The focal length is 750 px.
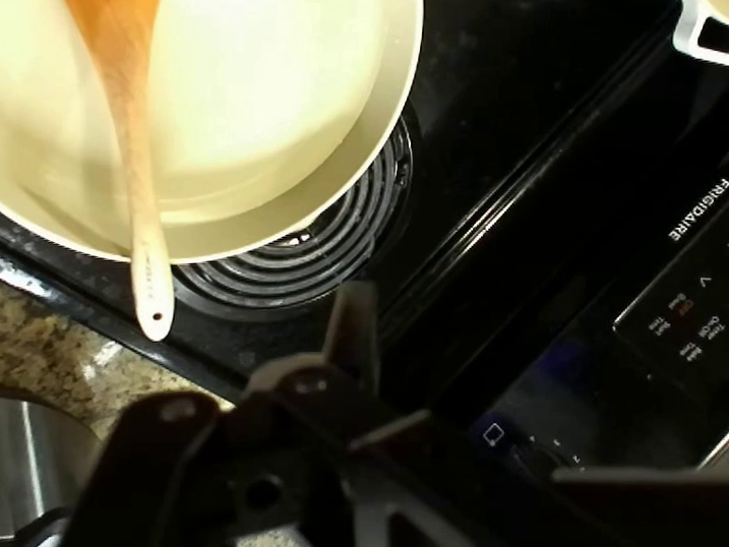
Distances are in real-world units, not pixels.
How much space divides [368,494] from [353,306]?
54 millimetres

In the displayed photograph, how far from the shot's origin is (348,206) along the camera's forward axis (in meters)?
0.597

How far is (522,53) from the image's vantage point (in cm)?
61.3

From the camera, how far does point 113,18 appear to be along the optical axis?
42.1 cm

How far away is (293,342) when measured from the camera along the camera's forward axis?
655mm

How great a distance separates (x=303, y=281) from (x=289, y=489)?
0.495 meters

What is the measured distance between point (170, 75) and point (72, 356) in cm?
26.5

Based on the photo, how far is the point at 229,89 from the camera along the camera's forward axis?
50.1 cm

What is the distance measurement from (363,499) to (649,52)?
2.181 ft

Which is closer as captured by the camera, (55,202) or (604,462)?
(55,202)

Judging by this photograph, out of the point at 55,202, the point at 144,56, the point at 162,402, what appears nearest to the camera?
the point at 162,402

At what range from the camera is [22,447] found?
0.544 meters

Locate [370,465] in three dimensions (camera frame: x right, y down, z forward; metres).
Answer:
(0.001, 0.023, 0.093)

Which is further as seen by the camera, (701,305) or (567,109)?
(567,109)

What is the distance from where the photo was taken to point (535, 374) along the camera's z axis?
0.567 meters

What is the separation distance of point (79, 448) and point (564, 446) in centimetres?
35.7

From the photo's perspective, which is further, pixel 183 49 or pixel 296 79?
pixel 296 79

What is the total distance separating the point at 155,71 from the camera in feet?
1.563

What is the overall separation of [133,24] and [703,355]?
0.432 meters

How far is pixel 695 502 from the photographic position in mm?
90

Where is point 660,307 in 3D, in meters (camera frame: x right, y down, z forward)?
(0.223, 0.026, 0.544)

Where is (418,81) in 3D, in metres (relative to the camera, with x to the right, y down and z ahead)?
(0.043, -0.152, 0.581)

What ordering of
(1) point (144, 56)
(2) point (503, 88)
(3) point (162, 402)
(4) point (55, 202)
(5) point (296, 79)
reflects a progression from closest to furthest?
(3) point (162, 402) → (1) point (144, 56) → (4) point (55, 202) → (5) point (296, 79) → (2) point (503, 88)
